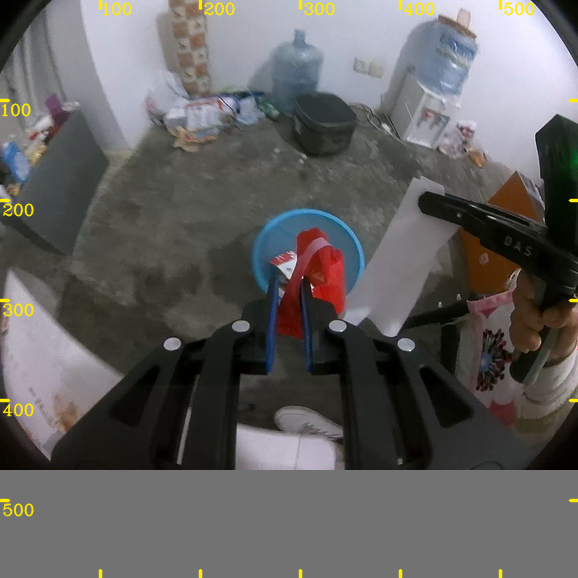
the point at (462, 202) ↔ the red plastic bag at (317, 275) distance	4.8 in.
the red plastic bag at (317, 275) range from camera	4.7 in.
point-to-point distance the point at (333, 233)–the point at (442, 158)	41.3 in.
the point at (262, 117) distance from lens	41.5 in.
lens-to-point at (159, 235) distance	28.3 in.
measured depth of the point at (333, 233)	22.4 in.
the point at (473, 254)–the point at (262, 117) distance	48.0 in.
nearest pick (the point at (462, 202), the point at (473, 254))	The point at (462, 202).
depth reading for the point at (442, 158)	41.9 in.
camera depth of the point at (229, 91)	44.7 in.
